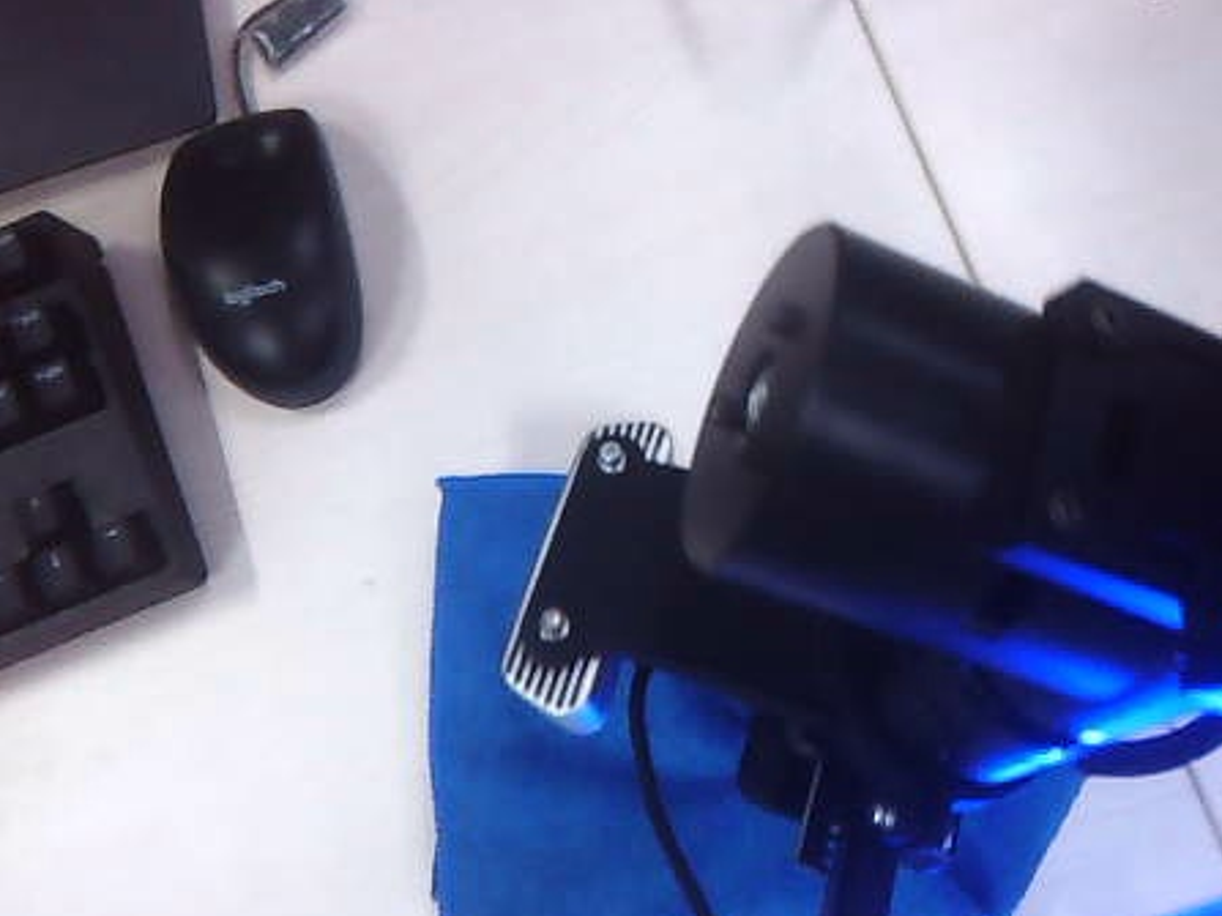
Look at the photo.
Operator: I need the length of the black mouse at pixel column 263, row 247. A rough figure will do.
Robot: about 4 in
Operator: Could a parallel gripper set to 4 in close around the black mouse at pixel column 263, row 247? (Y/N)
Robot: Y
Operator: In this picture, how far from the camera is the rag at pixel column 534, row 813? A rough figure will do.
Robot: about 15 in
